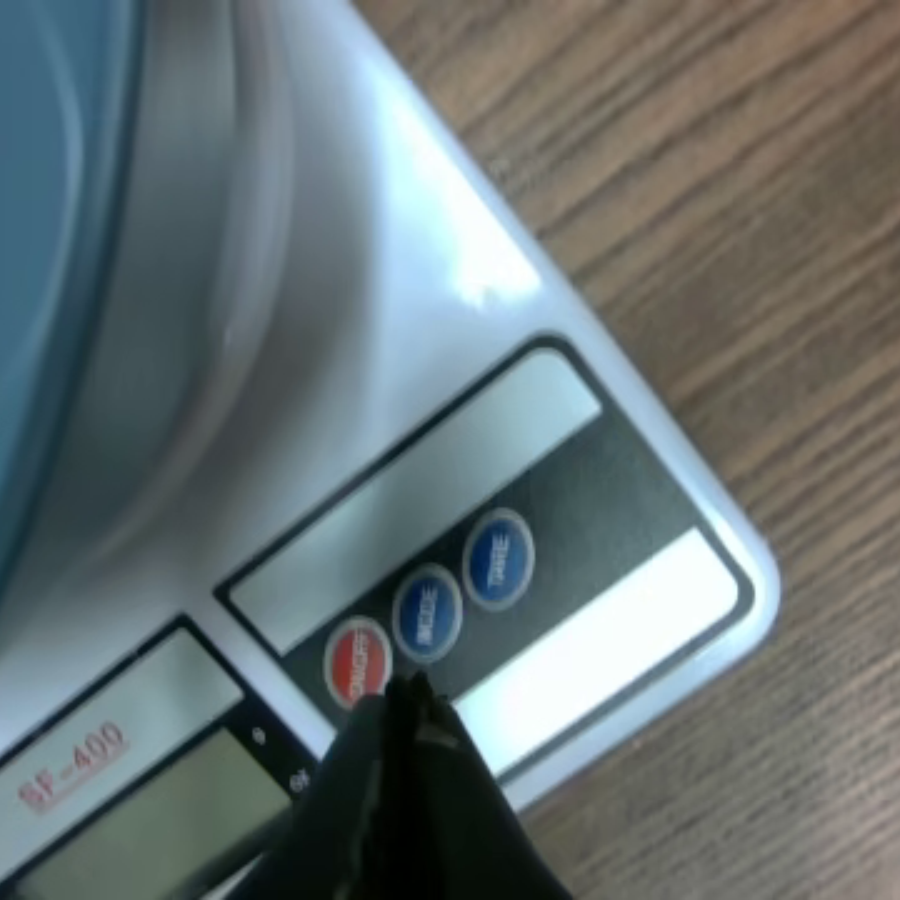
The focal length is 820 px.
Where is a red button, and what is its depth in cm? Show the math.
Pixel: (358, 661)
Edge pixels: (324, 674), (388, 645)
Apparent size = √((388 - 324)² + (674 - 645)²) = 70 px
Physical size ≈ 1.1 cm
Depth = focal length · physical size / apparent size = 820 · 1.1 / 70 = 12.9 cm
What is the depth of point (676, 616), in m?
0.128
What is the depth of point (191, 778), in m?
0.136
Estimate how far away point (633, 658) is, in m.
0.130
